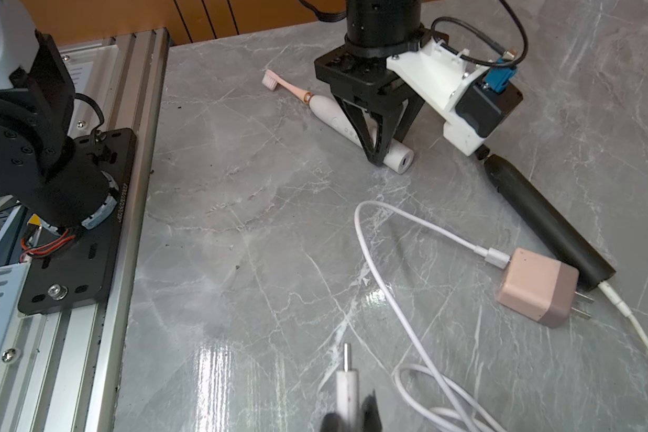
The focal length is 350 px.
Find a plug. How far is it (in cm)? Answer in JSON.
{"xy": [537, 292], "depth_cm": 25.2}
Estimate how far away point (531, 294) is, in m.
0.252
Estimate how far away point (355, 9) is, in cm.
25.2
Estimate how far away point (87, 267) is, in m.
0.305
